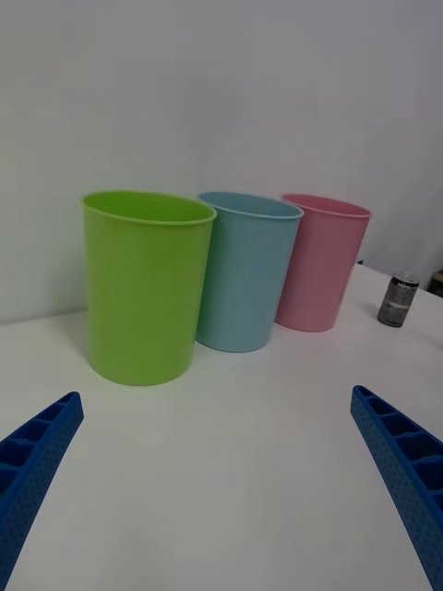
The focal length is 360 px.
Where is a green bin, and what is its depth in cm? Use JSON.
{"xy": [145, 271], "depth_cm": 39.0}
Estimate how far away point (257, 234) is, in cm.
46.6
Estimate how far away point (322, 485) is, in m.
0.358
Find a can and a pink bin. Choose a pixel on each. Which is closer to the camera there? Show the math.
Can: at (396, 305), depth ≈ 68.6 cm
Pink bin: at (327, 245), depth ≈ 56.5 cm
Depths: 56.5 < 68.6
Closer to the camera: pink bin
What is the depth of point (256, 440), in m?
0.399
